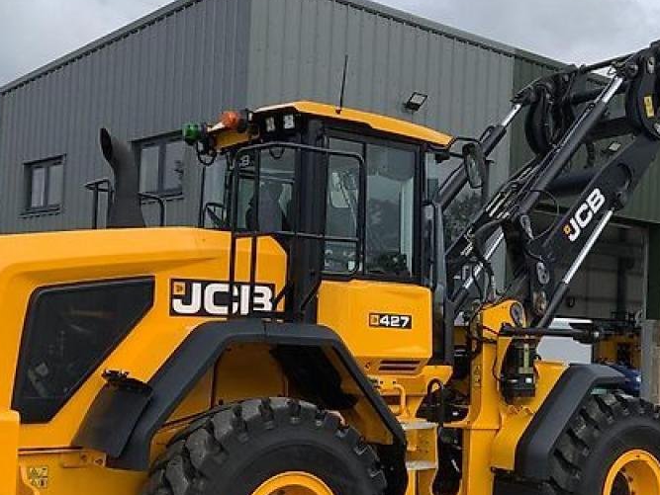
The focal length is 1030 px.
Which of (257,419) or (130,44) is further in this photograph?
(130,44)

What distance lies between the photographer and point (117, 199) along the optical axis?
6.43 m

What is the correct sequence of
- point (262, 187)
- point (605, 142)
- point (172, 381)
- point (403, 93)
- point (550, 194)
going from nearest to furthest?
point (172, 381)
point (262, 187)
point (550, 194)
point (605, 142)
point (403, 93)

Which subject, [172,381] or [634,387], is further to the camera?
[634,387]

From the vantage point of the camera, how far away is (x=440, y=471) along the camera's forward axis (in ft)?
22.5

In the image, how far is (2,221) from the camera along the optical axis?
20099mm

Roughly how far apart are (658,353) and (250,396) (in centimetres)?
1627

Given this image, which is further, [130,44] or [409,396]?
[130,44]

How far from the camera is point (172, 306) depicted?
560 cm

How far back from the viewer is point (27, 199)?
19365mm

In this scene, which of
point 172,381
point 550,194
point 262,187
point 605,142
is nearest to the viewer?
point 172,381

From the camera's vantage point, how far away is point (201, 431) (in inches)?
204

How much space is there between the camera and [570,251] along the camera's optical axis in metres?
7.99

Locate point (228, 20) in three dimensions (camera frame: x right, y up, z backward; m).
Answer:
(-1.35, 3.04, -13.98)

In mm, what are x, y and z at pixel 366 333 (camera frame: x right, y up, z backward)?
(217, -509, -6066)

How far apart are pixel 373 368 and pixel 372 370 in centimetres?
1

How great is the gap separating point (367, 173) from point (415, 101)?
923 cm

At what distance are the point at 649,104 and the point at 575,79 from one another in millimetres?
700

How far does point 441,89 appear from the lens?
15940 mm

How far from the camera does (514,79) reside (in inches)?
682

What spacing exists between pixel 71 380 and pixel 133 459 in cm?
60

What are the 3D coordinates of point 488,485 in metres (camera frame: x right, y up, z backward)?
(1.05, -1.59, -6.73)

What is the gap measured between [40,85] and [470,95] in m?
8.00
